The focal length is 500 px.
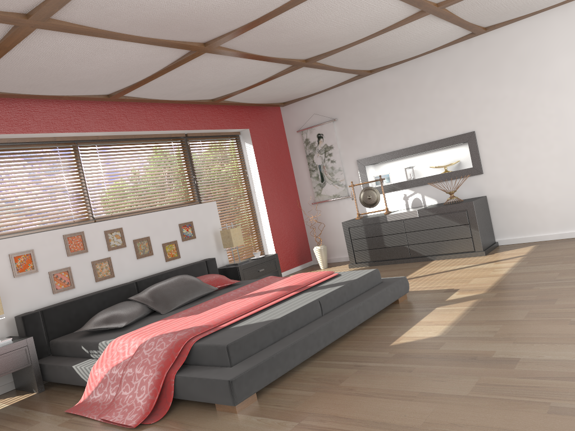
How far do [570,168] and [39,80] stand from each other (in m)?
5.16

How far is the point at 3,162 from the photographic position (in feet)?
14.6

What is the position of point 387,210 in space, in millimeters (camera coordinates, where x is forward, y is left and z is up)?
(6281, -1257, 60)

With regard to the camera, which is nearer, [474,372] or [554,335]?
[474,372]

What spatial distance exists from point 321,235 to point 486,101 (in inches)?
115

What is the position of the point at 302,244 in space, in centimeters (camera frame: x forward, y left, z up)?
(740, -23, -44)

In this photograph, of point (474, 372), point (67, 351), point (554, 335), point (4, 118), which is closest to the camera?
point (474, 372)

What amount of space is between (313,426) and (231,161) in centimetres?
494

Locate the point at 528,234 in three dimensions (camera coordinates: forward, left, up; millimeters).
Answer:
(5629, -2726, -219)

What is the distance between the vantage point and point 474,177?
19.3 ft

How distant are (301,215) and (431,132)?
2.31 m

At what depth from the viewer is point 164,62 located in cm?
414

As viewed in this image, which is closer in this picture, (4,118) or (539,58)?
(4,118)

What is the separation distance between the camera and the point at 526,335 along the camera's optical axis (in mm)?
2816

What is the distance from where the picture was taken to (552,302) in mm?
3317

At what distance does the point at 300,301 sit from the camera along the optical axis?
11.6ft

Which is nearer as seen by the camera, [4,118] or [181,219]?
[4,118]

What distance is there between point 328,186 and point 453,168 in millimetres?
1738

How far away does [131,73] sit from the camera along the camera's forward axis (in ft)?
13.6

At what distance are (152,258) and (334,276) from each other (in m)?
2.06

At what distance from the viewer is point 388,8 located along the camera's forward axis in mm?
3951

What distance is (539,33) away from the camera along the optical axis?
527 centimetres

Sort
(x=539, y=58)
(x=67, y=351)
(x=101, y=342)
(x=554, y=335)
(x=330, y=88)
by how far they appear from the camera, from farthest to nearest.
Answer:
(x=330, y=88) > (x=539, y=58) > (x=67, y=351) > (x=101, y=342) > (x=554, y=335)
